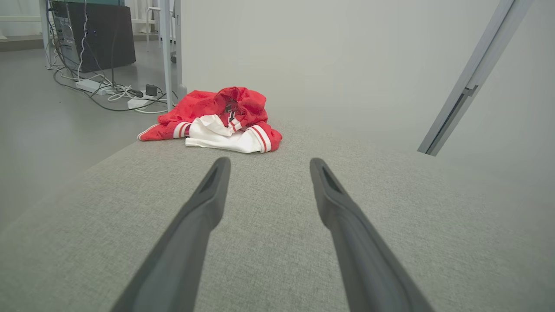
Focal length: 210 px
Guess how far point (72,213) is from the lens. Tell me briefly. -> 212 mm or so.
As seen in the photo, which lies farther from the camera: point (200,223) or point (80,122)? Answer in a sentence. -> Point (80,122) lies farther out.
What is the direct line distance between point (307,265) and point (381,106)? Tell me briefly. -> roughly 662 mm
